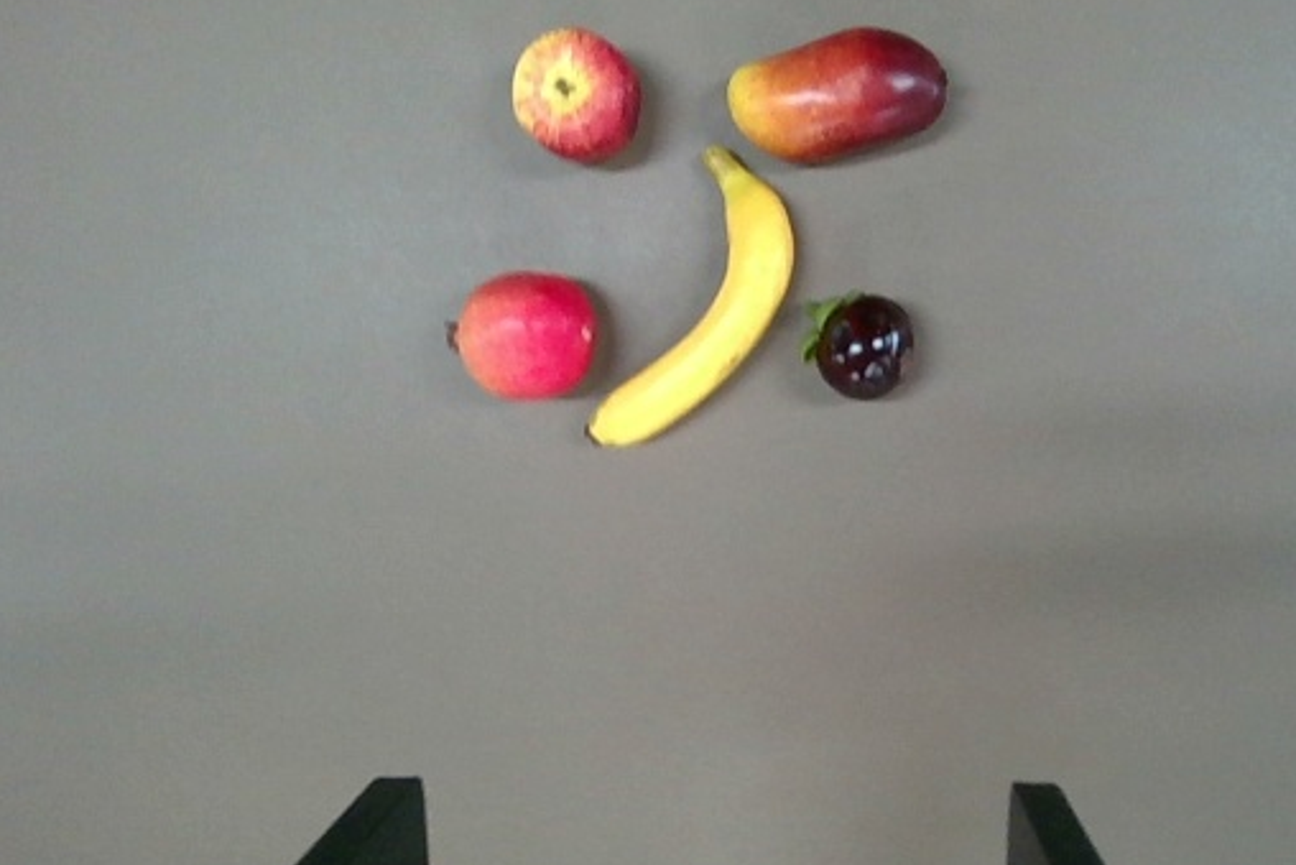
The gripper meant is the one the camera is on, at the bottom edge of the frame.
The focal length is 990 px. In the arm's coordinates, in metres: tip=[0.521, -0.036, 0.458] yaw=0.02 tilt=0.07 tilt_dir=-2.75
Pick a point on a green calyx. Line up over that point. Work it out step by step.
Green calyx: pixel (817, 310)
Spot straight below the gripper: (809, 474)
Offset right in the picture ~ 0.008 m
Offset up in the picture ~ 0.102 m
Picture right, in the arm's axes = (cos(yaw), sin(yaw)) = (cos(0.02), sin(0.02)) = (1.000, 0.020)
Picture up, in the arm's axes = (-sin(yaw), cos(yaw)) = (-0.020, 1.000)
Move = offset right * picture right + offset up * picture up = 0.008 * (1.000, 0.020) + 0.102 * (-0.020, 1.000) = (0.006, 0.102) m
New position = tip + move = (0.521, -0.036) + (0.006, 0.102) = (0.527, 0.066) m
Length of the move = sqrt(0.006**2 + 0.102**2) = 0.102 m
Lined up to begin with (within 0.02 m)? 0.102 >= 0.02, so no
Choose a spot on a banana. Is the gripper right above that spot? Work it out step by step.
Banana: pixel (677, 384)
Spot straight below the gripper: (809, 474)
Offset right in the picture ~ -0.076 m
Offset up in the picture ~ 0.061 m
Picture right, in the arm's axes = (cos(yaw), sin(yaw)) = (cos(0.02), sin(0.02)) = (1.000, 0.020)
Picture up, in the arm's axes = (-sin(yaw), cos(yaw)) = (-0.020, 1.000)
Move = offset right * picture right + offset up * picture up = -0.076 * (1.000, 0.020) + 0.061 * (-0.020, 1.000) = (-0.077, 0.059) m
New position = tip + move = (0.521, -0.036) + (-0.077, 0.059) = (0.444, 0.023) m
Length of the move = sqrt((-0.077)**2 + 0.059**2) = 0.097 m
Lined up (within 0.02 m)? 0.097 >= 0.02, so no
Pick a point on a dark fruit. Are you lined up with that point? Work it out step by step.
Dark fruit: pixel (858, 345)
Spot straight below the gripper: (809, 474)
Offset right in the picture ~ 0.031 m
Offset up in the picture ~ 0.080 m
Picture right, in the arm's axes = (cos(yaw), sin(yaw)) = (cos(0.02), sin(0.02)) = (1.000, 0.020)
Picture up, in the arm's axes = (-sin(yaw), cos(yaw)) = (-0.020, 1.000)
Move = offset right * picture right + offset up * picture up = 0.031 * (1.000, 0.020) + 0.080 * (-0.020, 1.000) = (0.029, 0.081) m
New position = tip + move = (0.521, -0.036) + (0.029, 0.081) = (0.550, 0.045) m
Length of the move = sqrt(0.029**2 + 0.081**2) = 0.086 m
Lined up (within 0.02 m)? 0.086 >= 0.02, so no
